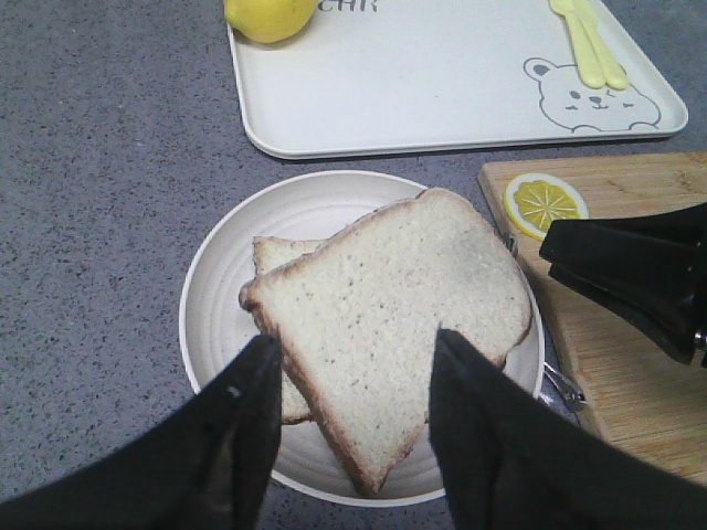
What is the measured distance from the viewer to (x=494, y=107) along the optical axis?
44.6 centimetres

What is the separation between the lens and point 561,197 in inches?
14.75

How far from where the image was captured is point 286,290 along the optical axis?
0.261 metres

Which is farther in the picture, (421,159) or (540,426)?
(421,159)

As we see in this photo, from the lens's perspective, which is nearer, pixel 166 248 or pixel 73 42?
pixel 166 248

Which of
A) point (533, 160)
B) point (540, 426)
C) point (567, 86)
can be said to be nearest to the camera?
point (540, 426)

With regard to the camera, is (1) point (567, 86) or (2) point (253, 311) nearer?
(2) point (253, 311)

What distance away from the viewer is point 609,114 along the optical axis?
46.4cm

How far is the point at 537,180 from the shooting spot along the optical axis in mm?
380

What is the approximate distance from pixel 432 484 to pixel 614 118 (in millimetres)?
348

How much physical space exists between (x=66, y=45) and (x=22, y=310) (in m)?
0.228

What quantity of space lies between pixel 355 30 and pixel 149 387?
0.344 meters

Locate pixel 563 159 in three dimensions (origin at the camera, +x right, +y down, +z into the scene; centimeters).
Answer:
(15.5, -6.0, 40.3)

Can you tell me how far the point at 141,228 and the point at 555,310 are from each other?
10.09 inches

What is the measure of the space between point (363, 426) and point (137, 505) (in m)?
0.198

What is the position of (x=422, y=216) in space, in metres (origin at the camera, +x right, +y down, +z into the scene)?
(0.037, -0.013, 0.296)

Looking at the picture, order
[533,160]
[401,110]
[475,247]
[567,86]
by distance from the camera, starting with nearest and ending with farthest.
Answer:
[475,247] < [533,160] < [401,110] < [567,86]

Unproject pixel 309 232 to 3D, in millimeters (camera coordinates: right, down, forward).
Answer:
(-28, -5, 344)

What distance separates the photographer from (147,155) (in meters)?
0.368

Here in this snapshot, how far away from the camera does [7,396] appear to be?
10.53 inches

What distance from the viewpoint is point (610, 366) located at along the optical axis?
0.310 meters

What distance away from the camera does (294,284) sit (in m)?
0.263
